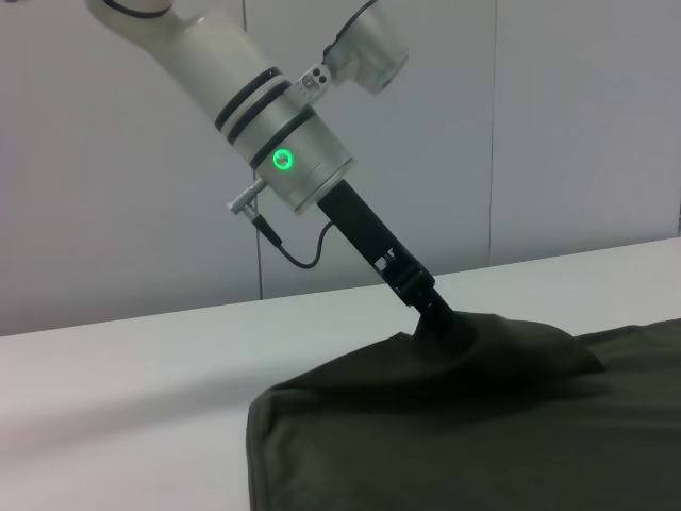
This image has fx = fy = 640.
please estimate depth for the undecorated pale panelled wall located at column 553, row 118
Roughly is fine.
41 inches

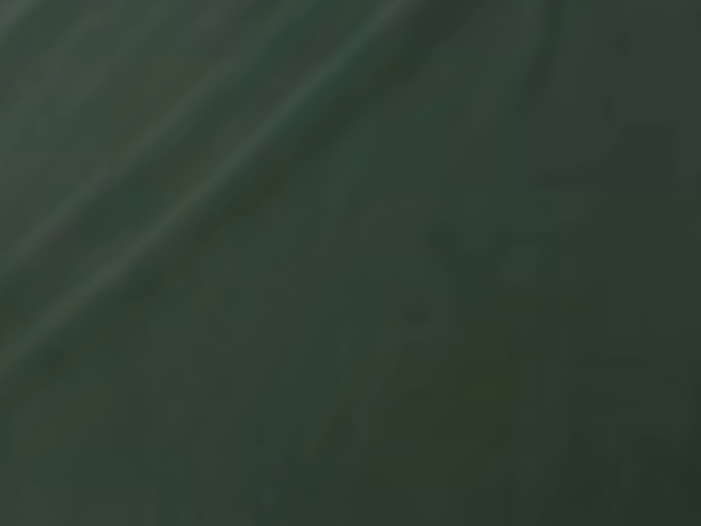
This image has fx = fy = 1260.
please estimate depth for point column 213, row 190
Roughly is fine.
16 inches

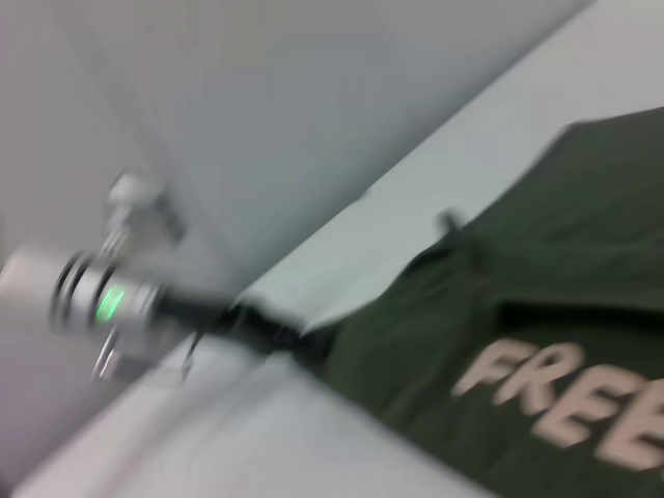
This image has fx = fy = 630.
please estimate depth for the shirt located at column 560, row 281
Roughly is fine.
18 inches

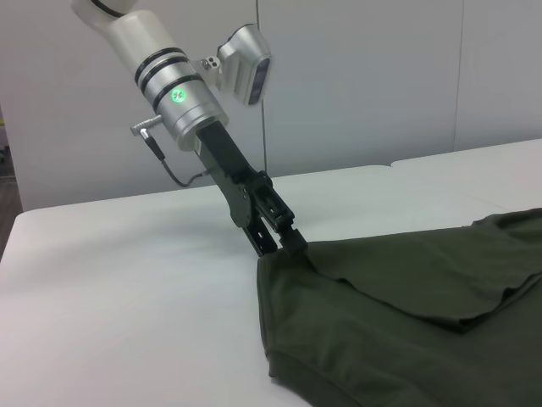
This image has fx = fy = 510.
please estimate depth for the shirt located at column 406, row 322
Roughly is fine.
16 inches

